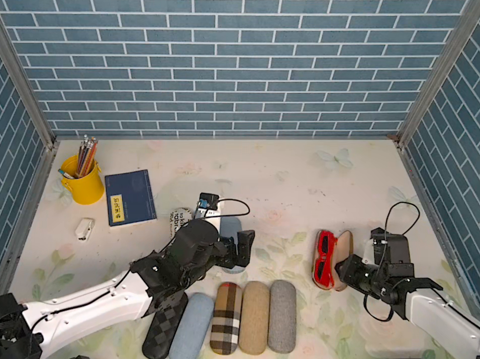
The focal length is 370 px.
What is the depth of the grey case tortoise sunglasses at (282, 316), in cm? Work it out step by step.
Physical size ~ 15.7 cm
Edge pixels: (282, 280), (282, 352)
Size in the image = 352 - 280 = 72 px
Distance from the camera = focal length * physical size / size in the image = 370 * 15.7 / 72 = 80.7 cm
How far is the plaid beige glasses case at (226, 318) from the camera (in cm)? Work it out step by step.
Physical size ~ 15.4 cm
Edge pixels: (225, 354), (228, 282)
Size in the image = sqrt((228 - 225)**2 + (354 - 282)**2) = 72 px
Distance from the camera = focal length * physical size / size in the image = 370 * 15.4 / 72 = 79.1 cm
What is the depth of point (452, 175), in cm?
103.0
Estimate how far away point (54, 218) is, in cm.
104.2
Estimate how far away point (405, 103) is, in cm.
116.5
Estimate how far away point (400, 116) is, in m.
1.207
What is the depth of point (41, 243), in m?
0.995
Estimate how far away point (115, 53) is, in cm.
102.7
